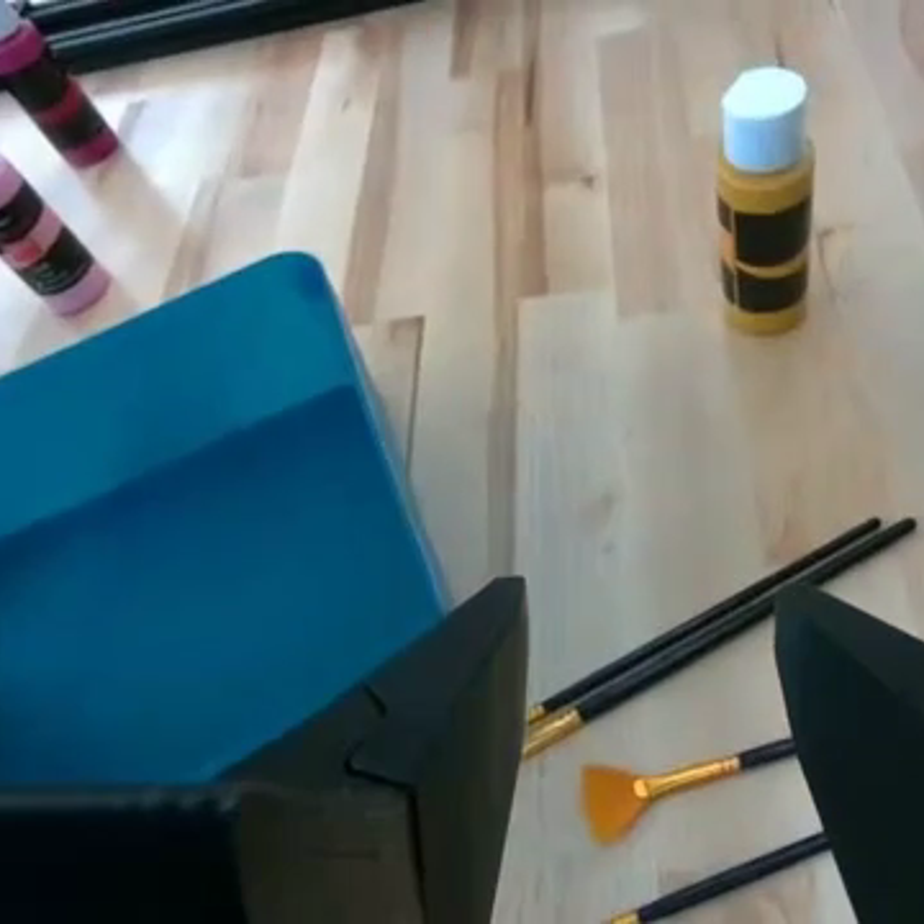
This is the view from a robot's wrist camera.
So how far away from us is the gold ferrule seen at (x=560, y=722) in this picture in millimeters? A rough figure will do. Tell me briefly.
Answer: About 265 mm from the camera.
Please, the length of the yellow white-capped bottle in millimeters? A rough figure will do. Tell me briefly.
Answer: Around 99 mm long.
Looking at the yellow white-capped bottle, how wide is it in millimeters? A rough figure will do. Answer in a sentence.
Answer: I'd put it at 30 mm.
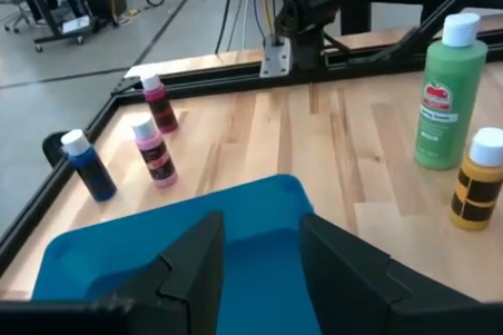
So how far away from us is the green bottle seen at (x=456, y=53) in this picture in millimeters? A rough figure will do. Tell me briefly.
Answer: About 327 mm from the camera.
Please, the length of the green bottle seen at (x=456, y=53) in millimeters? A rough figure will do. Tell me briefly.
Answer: Around 163 mm long.
